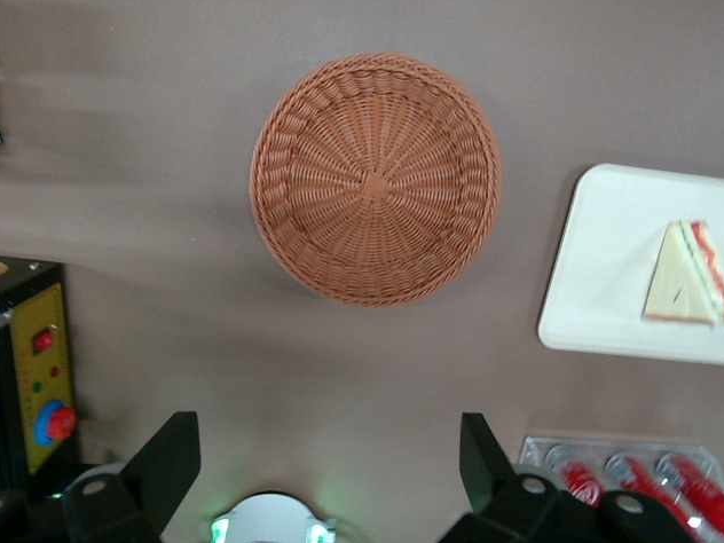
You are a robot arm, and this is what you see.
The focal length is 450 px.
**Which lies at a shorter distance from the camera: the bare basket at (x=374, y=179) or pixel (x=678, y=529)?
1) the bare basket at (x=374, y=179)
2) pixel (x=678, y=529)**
2

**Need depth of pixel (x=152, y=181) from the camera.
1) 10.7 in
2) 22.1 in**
2

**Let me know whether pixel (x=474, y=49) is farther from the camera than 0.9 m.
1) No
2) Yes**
1

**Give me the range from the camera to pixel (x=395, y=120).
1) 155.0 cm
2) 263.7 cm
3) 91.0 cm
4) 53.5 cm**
4

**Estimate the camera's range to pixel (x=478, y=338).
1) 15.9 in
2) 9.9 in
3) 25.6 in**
3

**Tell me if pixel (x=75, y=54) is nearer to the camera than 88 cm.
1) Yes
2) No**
1

